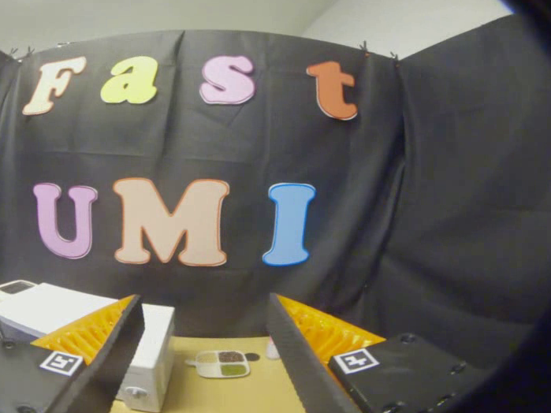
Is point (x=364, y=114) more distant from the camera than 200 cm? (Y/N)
N

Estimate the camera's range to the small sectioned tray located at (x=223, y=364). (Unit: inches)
roughly 25 in

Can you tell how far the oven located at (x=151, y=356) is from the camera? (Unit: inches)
roughly 14 in

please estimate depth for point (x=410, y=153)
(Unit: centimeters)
roughly 89 cm

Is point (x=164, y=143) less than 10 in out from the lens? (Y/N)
N

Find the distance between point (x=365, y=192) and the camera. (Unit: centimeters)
roughly 88 cm

